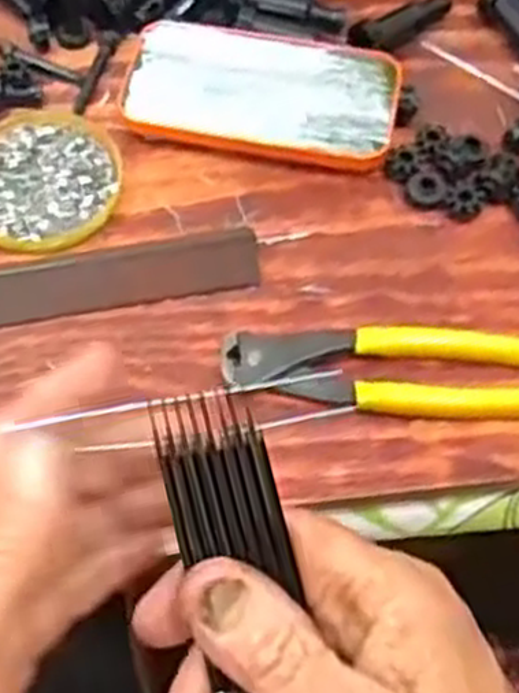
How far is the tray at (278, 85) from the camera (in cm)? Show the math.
Edges: (130, 72), (397, 117)
Real span ≈ 14.5 cm
Span in pixels = √((397 − 130)² + (117 − 72)²) = 271 px
Focal length ≈ 1020 px
Depth = focal length × real span ÷ span in pixels = 1020 × 14.5 ÷ 271 = 54.6 cm
